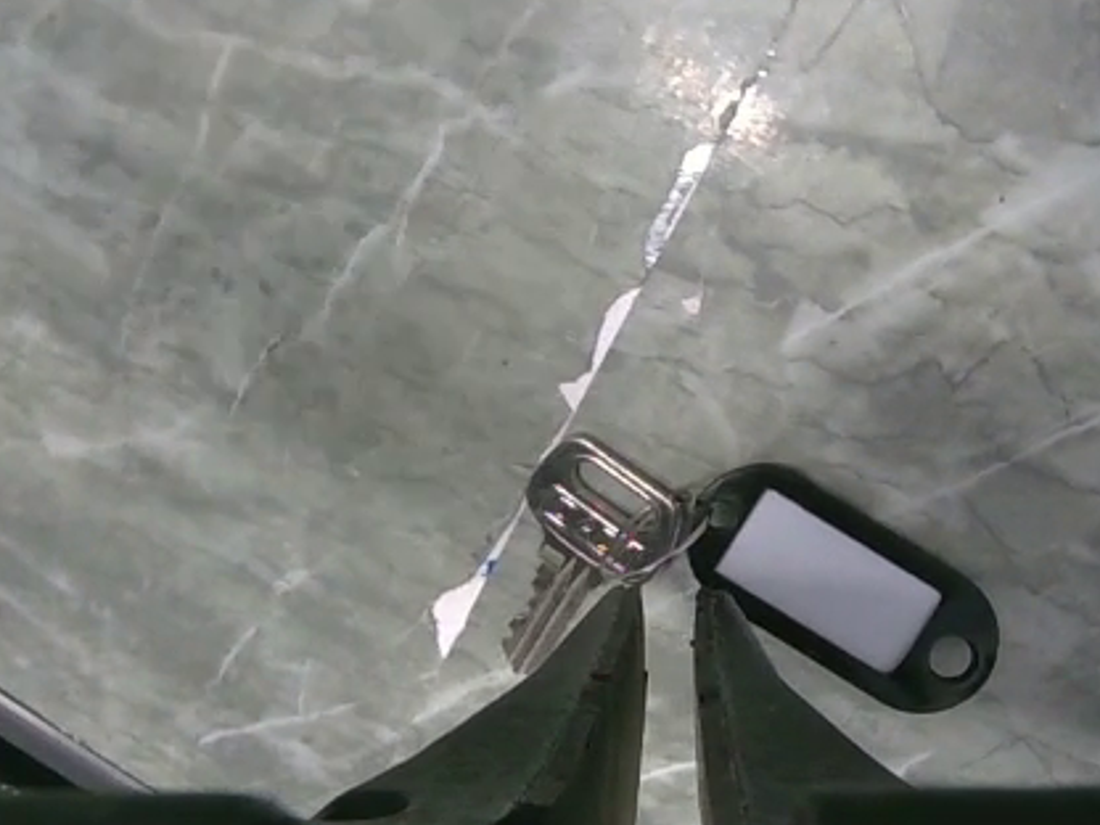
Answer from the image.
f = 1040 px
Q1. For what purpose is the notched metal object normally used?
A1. Opening and closing locks

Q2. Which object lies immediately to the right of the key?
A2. A black tag with a pale rectangular insert lies immediately to the right of the key.

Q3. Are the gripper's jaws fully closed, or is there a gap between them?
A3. There is a gap between them

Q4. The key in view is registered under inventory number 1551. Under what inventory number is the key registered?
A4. The key is registered under inventory number 1551.

